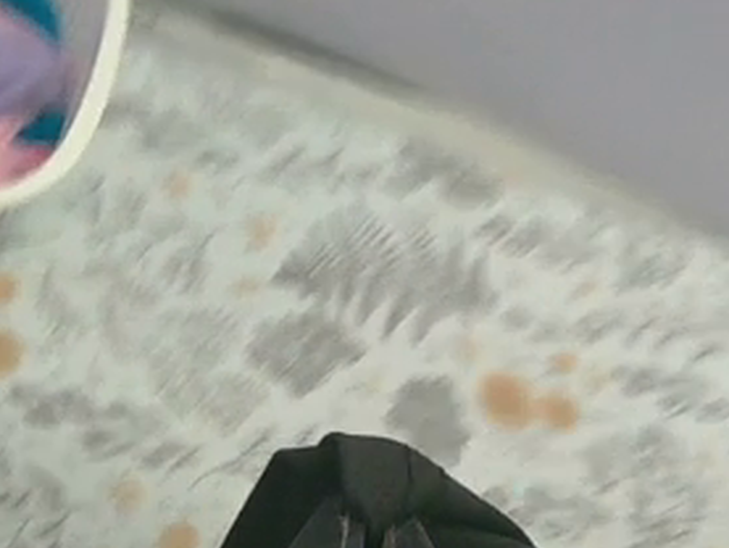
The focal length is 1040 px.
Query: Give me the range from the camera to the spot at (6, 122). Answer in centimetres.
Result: 57.4 centimetres
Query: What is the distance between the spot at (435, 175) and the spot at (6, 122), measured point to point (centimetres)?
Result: 29.4 centimetres
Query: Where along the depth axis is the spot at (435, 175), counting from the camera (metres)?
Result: 0.738 metres
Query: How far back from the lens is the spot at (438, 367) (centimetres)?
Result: 66.6 centimetres
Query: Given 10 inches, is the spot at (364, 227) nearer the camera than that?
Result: no
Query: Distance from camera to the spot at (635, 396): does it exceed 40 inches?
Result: no
